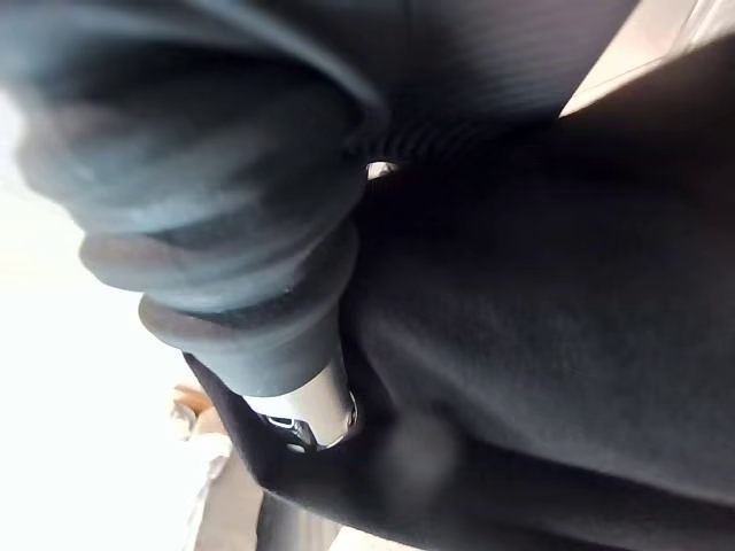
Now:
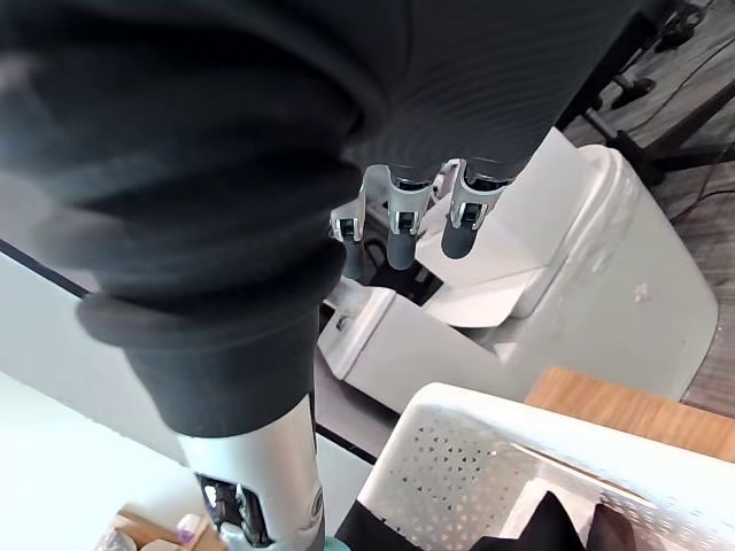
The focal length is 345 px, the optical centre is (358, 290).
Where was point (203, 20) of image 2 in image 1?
on the gripper
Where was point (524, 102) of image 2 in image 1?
on the gripper
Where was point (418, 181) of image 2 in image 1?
moved
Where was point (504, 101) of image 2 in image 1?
on the gripper
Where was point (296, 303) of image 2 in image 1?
on the gripper
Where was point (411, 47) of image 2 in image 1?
on the gripper
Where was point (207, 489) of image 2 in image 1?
on the gripper
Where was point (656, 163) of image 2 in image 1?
out of view
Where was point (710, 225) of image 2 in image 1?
out of view
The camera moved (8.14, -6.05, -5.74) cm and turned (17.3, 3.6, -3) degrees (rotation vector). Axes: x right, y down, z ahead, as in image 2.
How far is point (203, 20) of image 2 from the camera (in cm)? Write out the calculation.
In image 1: it moves with the camera, so can't triangulate
Depth ≈ 3.9 cm
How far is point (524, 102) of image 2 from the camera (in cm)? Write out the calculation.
In image 1: it moves with the camera, so can't triangulate
Depth ≈ 7.2 cm
